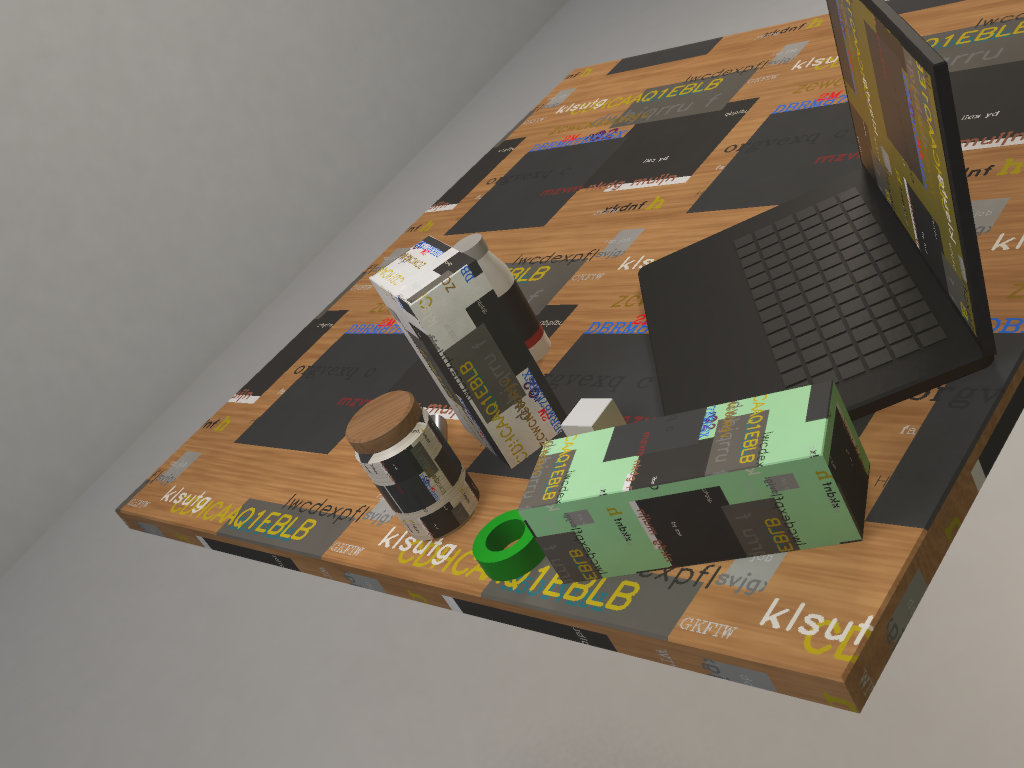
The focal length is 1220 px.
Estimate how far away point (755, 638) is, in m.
0.702
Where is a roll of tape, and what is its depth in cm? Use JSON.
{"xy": [510, 557], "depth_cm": 84.5}
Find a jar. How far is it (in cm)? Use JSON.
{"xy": [412, 466], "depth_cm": 89.9}
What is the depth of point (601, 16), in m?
4.671
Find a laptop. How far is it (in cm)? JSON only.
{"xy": [840, 255], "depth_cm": 96.5}
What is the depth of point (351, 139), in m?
4.159
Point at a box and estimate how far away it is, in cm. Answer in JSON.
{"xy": [471, 348], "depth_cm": 92.4}
